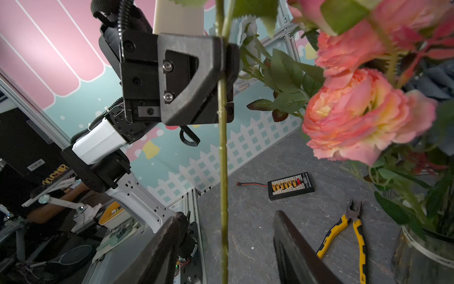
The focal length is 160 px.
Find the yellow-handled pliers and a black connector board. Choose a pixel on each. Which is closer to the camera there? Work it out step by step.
Yellow-handled pliers: at (352, 214), depth: about 39.0 cm
Black connector board: at (295, 184), depth: about 53.3 cm
Compare the depths: 39.0 < 53.3
Closer: yellow-handled pliers
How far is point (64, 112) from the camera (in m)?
0.62
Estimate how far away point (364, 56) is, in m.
0.10
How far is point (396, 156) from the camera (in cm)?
14.3
